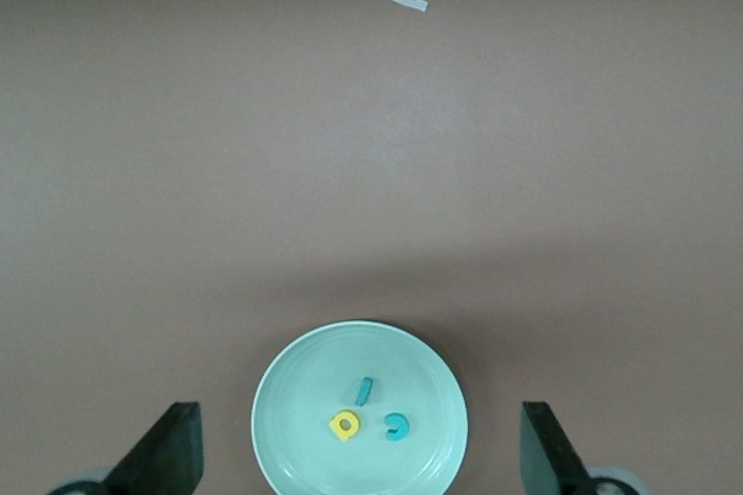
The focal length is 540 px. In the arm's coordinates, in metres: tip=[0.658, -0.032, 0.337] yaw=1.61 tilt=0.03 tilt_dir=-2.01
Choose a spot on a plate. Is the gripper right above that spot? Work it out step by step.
Plate: at (372, 481)
Spot straight below the gripper: (397, 248)
Gap right in the image ≈ -0.029 m
Gap up in the image ≈ -0.223 m
Image right, in the arm's axes = (cos(yaw), sin(yaw)) = (cos(1.61), sin(1.61)) = (-0.039, 0.999)
Image up, in the arm's axes = (-sin(yaw), cos(yaw)) = (-0.999, -0.039)
Move = gap right · image right + gap up · image up = -0.029 · (-0.039, 0.999) + (-0.223) · (-0.999, -0.039) = (0.224, -0.020) m
Target = tip + move = (0.658, -0.032) + (0.224, -0.020) = (0.882, -0.052) m
Distance to move = √(0.224² + (-0.020)²) = 0.225 m
Lined up (within 0.02 m)? 0.225 ≥ 0.02, so no
